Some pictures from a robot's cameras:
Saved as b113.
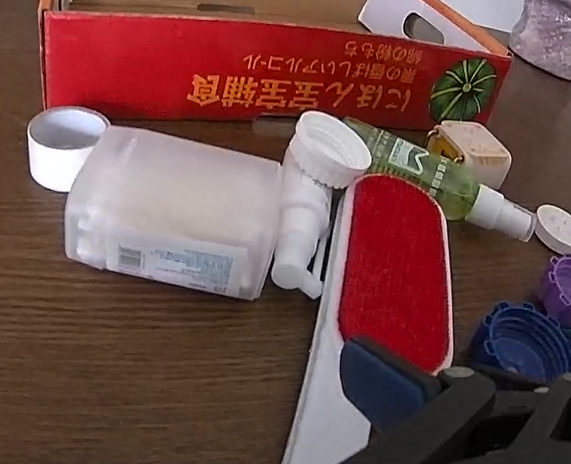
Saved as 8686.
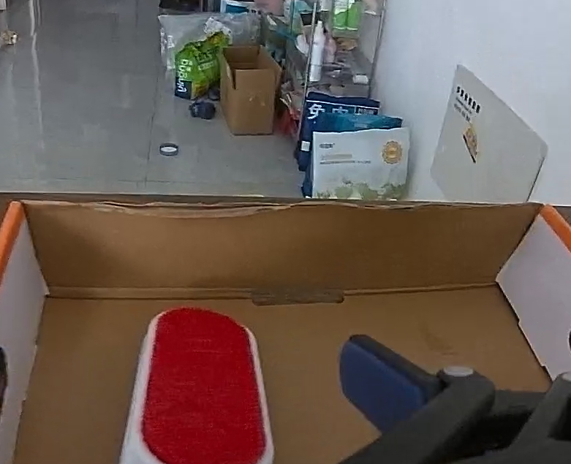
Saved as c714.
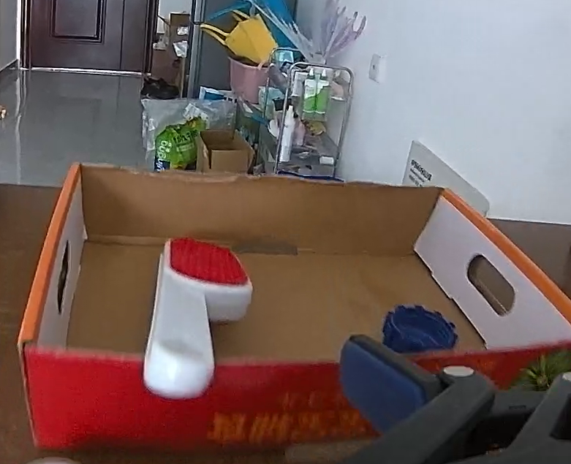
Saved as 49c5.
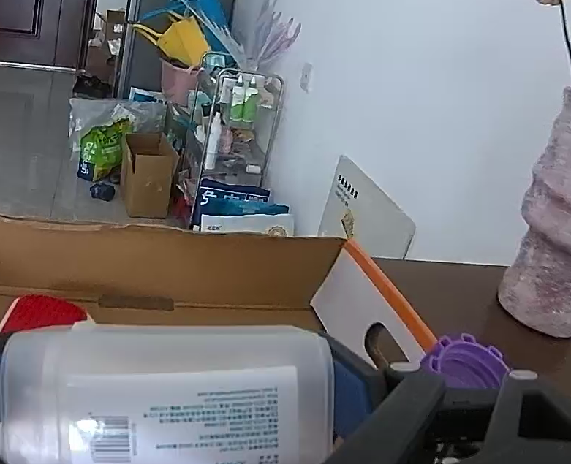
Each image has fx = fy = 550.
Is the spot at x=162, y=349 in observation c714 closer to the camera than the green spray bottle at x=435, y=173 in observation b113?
Yep

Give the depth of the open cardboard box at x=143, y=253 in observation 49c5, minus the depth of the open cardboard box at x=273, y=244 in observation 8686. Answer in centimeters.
7.8 cm

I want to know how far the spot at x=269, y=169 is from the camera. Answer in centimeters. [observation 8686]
196.4 cm

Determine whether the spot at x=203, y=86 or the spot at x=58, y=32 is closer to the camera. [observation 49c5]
The spot at x=203, y=86

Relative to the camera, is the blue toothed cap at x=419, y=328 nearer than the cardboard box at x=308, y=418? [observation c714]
Nope

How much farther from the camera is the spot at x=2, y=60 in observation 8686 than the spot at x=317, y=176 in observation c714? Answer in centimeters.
46.8 cm

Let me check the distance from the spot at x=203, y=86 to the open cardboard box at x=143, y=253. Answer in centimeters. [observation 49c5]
175.4 cm

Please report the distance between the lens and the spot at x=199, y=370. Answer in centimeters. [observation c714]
19.5 cm

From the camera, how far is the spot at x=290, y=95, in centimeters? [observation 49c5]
189.8 cm

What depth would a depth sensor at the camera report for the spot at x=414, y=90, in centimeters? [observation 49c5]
121.5 cm

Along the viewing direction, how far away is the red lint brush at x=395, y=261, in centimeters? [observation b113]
23.0 cm

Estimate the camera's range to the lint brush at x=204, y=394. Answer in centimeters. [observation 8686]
20.7 cm

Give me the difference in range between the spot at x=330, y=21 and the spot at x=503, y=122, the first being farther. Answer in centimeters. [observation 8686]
54.3 cm

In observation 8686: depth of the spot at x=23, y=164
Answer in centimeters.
180.7 cm

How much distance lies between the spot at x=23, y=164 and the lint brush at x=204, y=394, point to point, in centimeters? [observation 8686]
186.6 cm

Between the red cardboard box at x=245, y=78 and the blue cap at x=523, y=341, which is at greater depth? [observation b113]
The red cardboard box

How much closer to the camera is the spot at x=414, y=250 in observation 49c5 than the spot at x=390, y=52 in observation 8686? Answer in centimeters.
56.7 cm

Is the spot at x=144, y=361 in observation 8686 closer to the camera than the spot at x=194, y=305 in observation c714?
Yep

